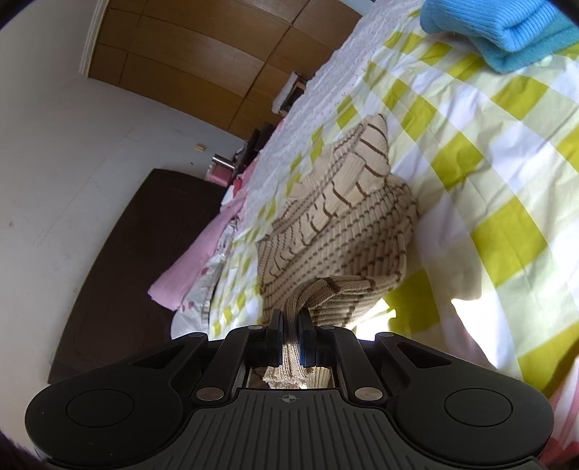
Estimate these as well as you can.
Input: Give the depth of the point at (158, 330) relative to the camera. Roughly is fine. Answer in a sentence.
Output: The point at (158, 330) sits about 1.16 metres away.
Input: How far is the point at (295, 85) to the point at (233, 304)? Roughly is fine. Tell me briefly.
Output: Roughly 1.85 metres in a straight line.
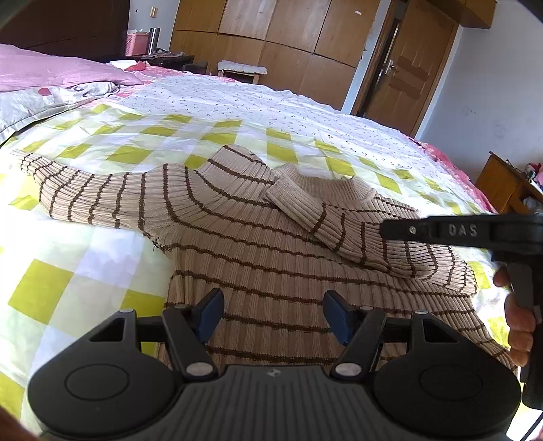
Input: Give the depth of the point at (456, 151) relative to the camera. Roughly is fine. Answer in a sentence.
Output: The point at (456, 151) sits about 2.05 metres away.
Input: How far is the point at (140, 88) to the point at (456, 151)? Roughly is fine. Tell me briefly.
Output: Roughly 2.78 metres in a straight line.
